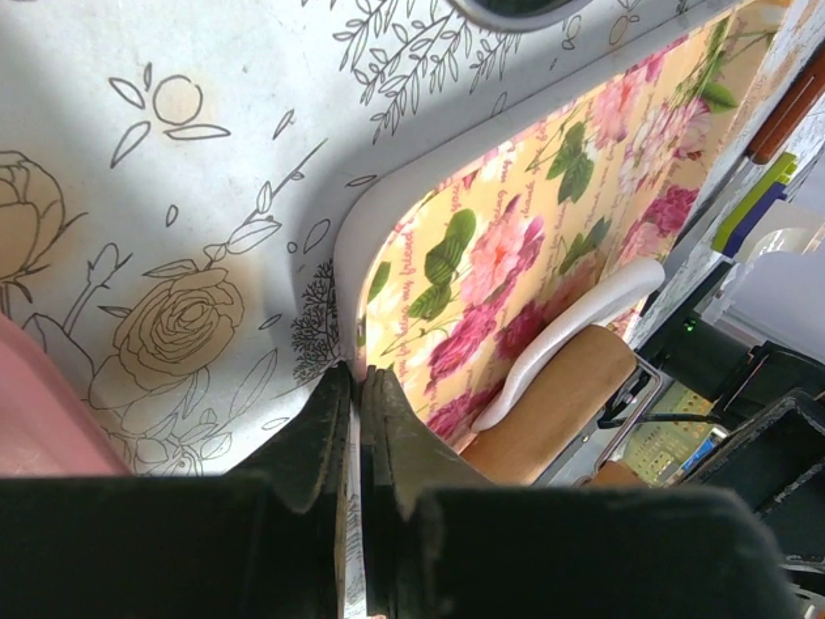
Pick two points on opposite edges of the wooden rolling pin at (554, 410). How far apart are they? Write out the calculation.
Actual size ≈ 2.8 cm
Edges: (530, 387), (577, 432)
Apparent size = √((577 - 530)² + (432 - 387)²) = 65 px
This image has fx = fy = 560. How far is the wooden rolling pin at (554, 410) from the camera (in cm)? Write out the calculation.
Distance from the camera = focal length · actual size / apparent size = 560 · 2.8 / 65 = 24.1 cm
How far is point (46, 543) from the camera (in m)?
0.030
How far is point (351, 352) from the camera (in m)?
0.129
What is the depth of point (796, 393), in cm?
22.3
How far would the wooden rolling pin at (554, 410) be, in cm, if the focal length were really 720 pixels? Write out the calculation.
Distance from the camera = focal length · actual size / apparent size = 720 · 2.8 / 65 = 31.0 cm
